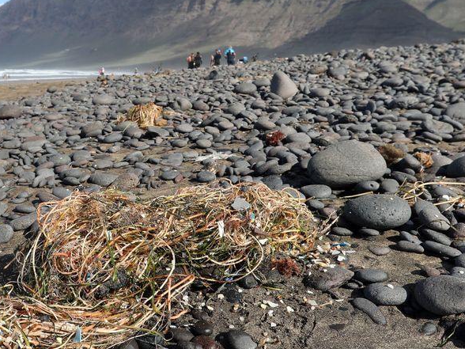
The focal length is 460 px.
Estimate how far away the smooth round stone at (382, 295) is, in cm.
261.9
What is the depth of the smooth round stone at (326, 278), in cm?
283.6
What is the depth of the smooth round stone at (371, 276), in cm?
280.4
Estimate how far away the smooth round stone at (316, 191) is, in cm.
407.4
